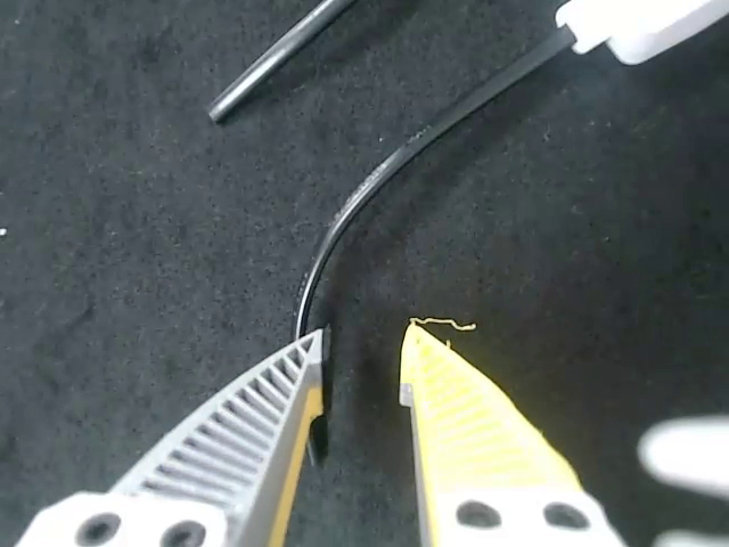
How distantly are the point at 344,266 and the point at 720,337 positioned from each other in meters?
0.089

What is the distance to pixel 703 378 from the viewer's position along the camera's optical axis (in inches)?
4.60

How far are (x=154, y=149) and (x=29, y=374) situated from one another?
0.076 metres

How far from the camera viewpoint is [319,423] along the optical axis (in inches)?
5.30

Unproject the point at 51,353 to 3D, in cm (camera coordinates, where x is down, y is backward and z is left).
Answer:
(2.3, -15.1, 9.1)

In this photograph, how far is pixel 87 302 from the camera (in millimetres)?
150

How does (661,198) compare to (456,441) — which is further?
(661,198)

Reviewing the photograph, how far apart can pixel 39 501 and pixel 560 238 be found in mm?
162

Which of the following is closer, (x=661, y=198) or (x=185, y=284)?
(x=661, y=198)

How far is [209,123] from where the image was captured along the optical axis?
0.145 m

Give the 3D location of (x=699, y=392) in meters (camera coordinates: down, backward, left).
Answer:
(0.027, -0.117, -0.076)

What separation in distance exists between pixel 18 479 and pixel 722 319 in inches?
7.59

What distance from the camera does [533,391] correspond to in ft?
0.407

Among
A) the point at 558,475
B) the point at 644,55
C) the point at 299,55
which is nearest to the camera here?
the point at 558,475

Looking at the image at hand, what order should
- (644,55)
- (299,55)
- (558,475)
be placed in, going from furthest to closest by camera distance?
(299,55), (644,55), (558,475)

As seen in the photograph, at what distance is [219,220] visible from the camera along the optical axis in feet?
0.468

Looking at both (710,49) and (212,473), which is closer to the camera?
(212,473)

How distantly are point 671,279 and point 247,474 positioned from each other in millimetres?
102

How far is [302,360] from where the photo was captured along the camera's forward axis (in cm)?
11.5

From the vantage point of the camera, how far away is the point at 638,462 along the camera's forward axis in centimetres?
11.9

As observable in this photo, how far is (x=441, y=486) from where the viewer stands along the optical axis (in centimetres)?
8.0

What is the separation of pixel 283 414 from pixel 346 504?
4.6cm

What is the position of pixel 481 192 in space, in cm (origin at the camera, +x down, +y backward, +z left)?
(-2.0, -12.9, -3.0)
